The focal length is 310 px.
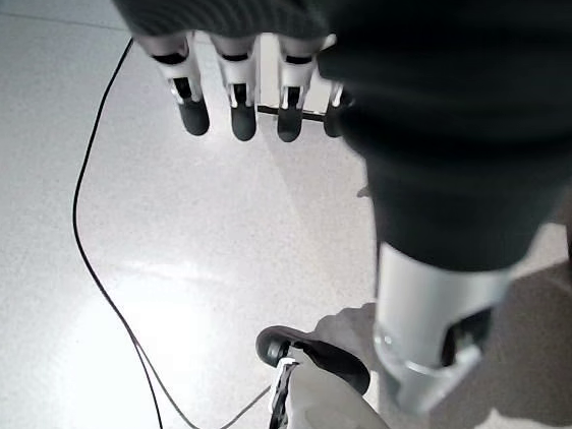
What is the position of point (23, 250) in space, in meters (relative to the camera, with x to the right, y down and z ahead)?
(-0.495, 0.068, 0.559)

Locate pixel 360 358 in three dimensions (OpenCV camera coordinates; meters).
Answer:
(0.126, 0.244, 0.516)

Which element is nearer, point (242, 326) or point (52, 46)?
point (242, 326)

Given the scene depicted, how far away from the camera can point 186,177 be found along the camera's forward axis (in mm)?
626

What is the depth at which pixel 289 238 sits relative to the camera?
0.587 meters

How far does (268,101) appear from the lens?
2.153 feet

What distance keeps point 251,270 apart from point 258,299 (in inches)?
2.10

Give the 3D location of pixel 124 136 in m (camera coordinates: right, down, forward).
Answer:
(-0.341, -0.163, 0.655)

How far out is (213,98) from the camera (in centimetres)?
69.6

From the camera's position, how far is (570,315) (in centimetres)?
55.2

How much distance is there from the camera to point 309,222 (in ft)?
1.970

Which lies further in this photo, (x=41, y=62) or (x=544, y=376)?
(x=41, y=62)

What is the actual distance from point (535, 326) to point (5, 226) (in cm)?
98.1

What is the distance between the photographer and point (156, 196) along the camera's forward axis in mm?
608

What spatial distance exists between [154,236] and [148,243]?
1.7 centimetres

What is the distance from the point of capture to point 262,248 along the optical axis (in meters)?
0.577

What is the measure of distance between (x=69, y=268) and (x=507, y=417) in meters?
0.784

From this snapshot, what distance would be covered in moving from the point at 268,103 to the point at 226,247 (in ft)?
1.024

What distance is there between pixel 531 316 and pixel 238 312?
0.504 m

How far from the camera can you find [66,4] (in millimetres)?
778
